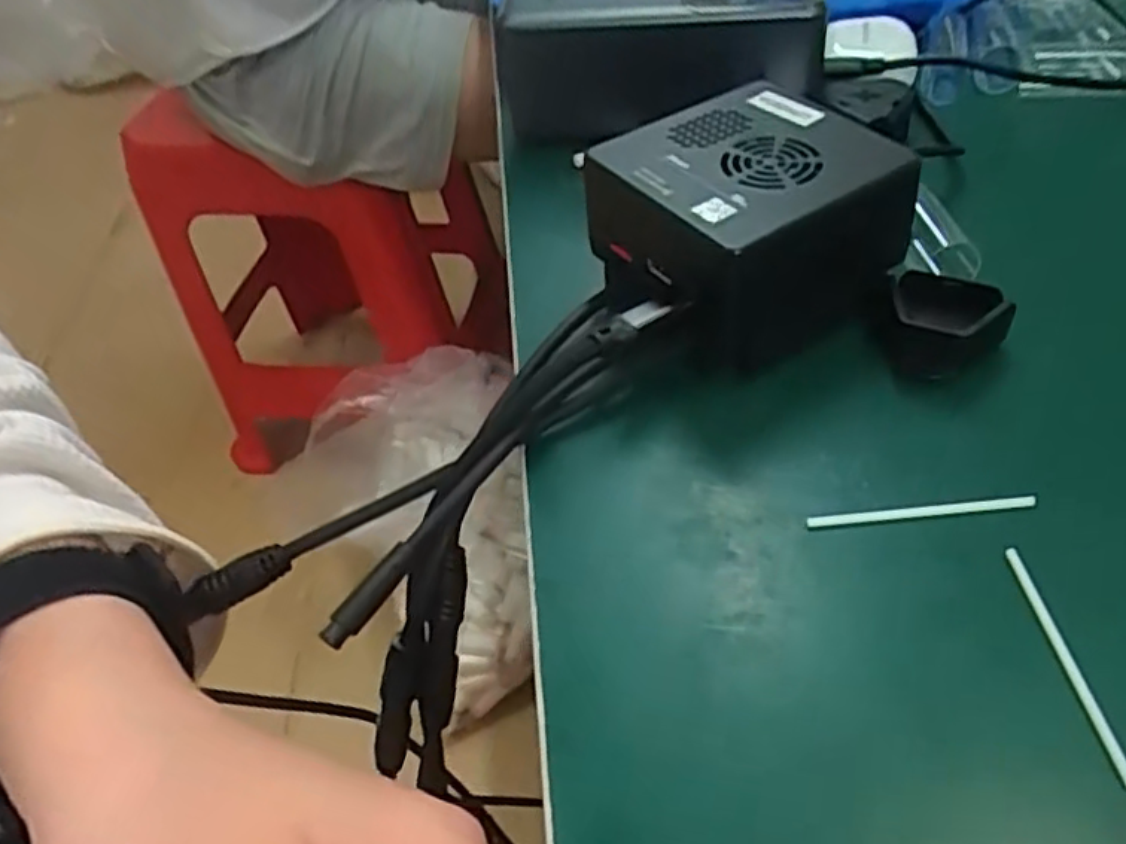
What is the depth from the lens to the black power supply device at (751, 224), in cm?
26.4
